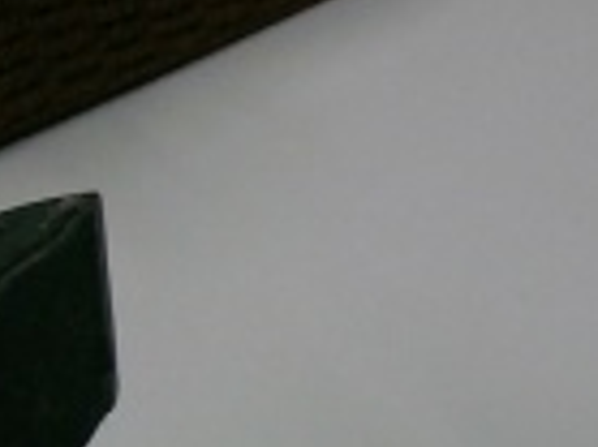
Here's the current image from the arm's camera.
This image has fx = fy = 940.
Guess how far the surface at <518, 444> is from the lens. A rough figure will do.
about 278 millimetres
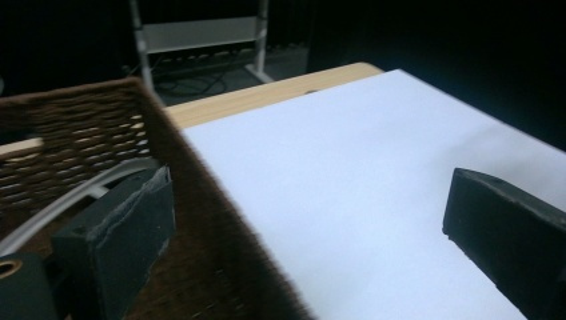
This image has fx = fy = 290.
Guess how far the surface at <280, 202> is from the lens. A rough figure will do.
about 345 millimetres
